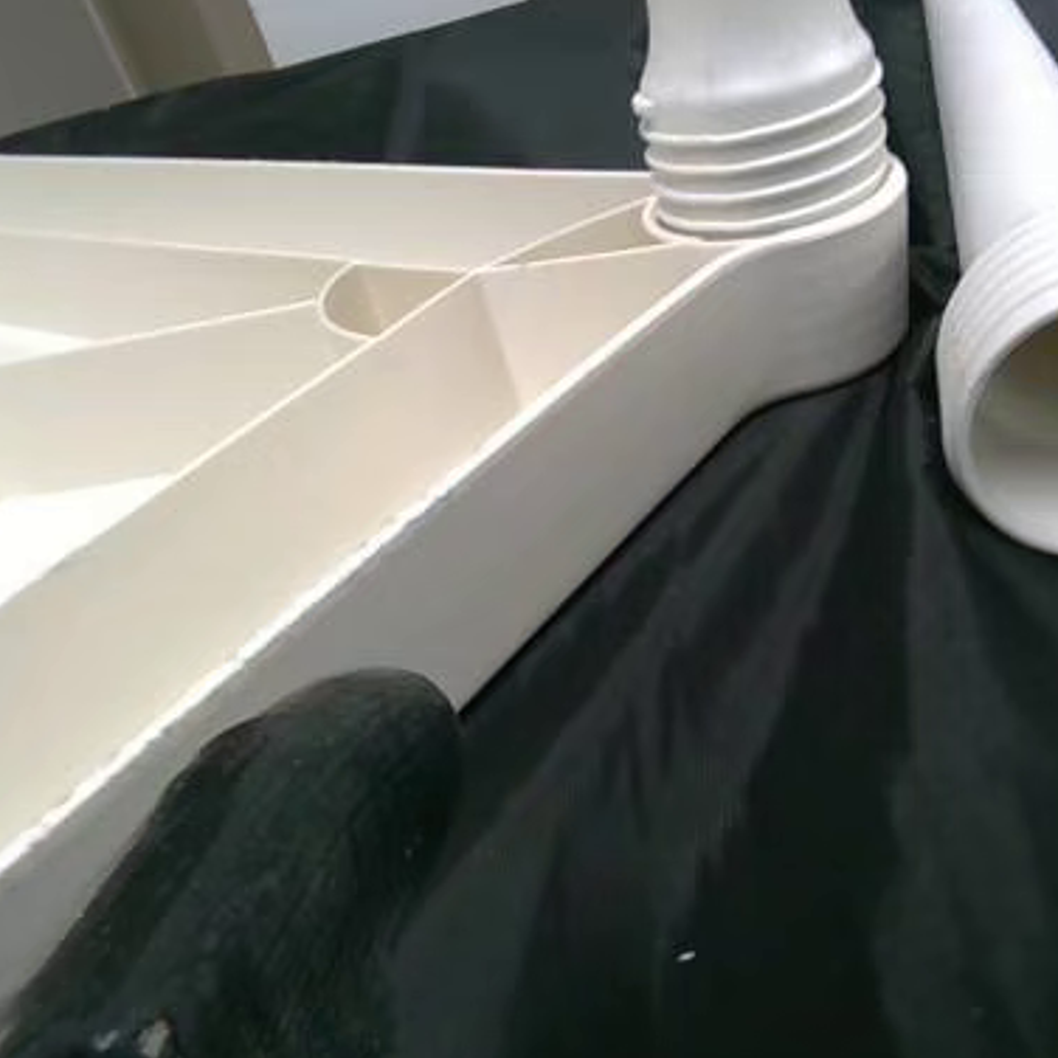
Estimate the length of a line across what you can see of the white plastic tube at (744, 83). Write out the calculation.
Real size ≈ 4.6 cm
Opposite edges: (642, 83), (879, 83)
Apparent size = 879 − 642 = 237 px
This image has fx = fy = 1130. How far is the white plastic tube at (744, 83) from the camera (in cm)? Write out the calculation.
Depth = focal length × real size ÷ apparent size = 1130 × 4.6 ÷ 237 = 21.9 cm
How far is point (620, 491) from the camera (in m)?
0.207
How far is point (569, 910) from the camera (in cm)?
14.7
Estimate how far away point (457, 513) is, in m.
0.169
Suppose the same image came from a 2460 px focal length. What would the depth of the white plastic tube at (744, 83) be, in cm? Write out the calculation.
Depth = focal length × real size ÷ apparent size = 2460 × 4.6 ÷ 237 = 47.7 cm
